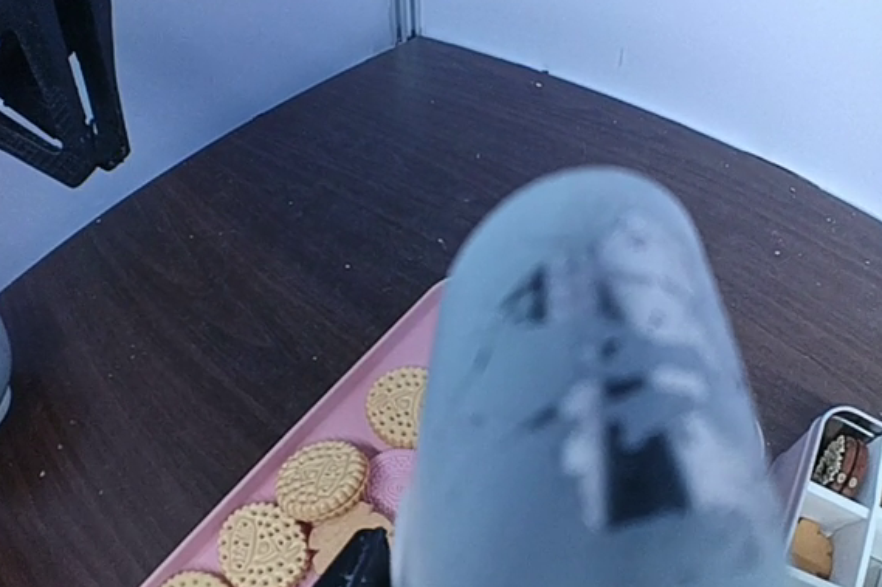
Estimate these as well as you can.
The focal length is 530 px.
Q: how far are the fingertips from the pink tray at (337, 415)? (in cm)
Around 19.9 centimetres to the pink tray.
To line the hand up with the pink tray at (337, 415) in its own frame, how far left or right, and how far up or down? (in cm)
It's 8.2 centimetres to the left and 9.4 centimetres down.
